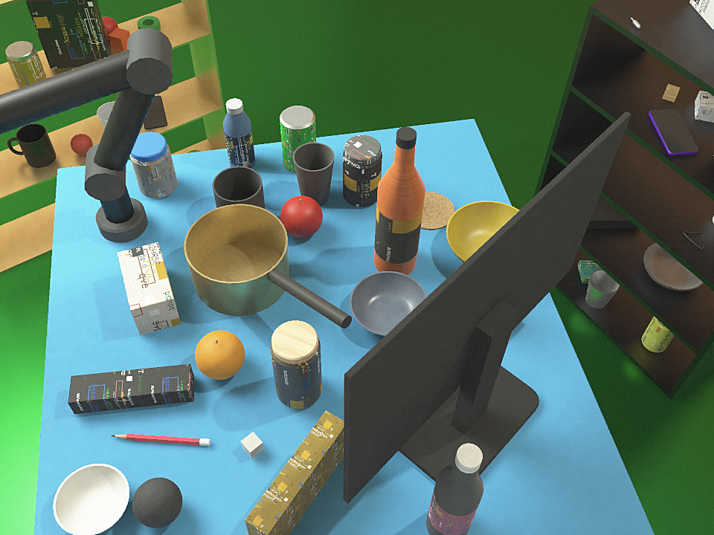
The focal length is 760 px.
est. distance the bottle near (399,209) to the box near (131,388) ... 1.6 feet
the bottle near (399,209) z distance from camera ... 3.9 feet
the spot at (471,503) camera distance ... 3.1 feet
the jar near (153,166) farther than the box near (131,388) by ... 0.7 feet
